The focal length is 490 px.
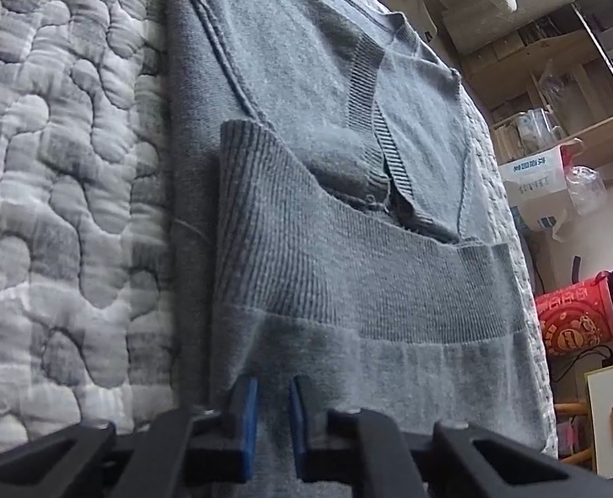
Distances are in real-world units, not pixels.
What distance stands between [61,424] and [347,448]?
0.246 feet

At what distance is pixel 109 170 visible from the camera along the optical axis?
0.150 metres

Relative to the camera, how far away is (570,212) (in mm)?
1698

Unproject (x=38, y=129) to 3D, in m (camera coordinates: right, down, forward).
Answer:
(-0.082, -0.038, 0.133)

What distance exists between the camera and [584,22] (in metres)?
1.857

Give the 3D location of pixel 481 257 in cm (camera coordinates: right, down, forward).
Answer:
(11.7, 0.5, 31.8)

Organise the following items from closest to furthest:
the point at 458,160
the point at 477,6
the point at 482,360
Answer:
the point at 482,360 → the point at 458,160 → the point at 477,6

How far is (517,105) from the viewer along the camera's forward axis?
2.231m

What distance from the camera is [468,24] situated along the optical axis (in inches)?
82.84

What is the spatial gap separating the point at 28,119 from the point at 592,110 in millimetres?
2426

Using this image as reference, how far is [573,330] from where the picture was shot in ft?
5.148

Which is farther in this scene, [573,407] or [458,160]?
[573,407]

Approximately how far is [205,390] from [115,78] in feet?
0.378

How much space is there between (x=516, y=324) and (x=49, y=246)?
30.8cm

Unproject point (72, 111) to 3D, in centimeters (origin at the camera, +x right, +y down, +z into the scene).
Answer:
(-7.5, -4.6, 14.4)

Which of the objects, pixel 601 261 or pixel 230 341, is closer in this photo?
pixel 230 341

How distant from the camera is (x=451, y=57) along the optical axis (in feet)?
7.041

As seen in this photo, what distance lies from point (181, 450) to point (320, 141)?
0.576 feet

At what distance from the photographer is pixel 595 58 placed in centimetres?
200.1

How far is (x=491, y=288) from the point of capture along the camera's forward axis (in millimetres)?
314

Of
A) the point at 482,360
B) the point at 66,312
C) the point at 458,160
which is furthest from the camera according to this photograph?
the point at 458,160

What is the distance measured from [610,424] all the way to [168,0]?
1.655 metres
